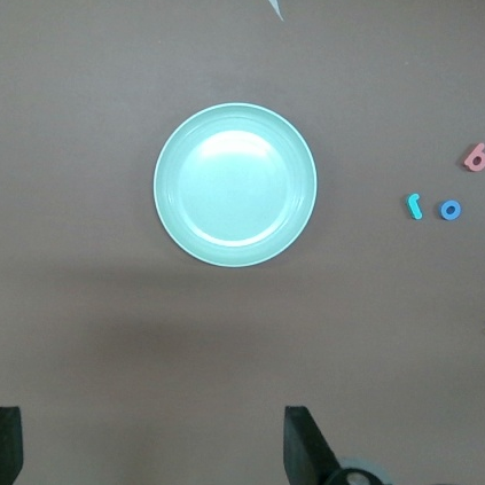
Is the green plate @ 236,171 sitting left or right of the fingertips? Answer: right
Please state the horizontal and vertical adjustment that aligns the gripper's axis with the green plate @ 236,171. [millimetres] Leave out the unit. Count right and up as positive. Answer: (77, 123)
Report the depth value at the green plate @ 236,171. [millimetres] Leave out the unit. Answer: 555
